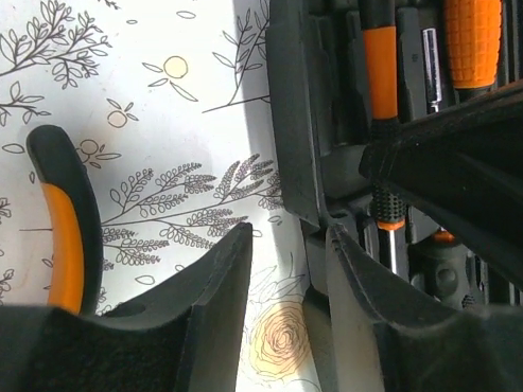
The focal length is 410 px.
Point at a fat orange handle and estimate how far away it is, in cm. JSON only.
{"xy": [472, 11], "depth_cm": 19.3}
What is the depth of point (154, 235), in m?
0.148
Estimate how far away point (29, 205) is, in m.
0.124
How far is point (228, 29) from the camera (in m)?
0.155
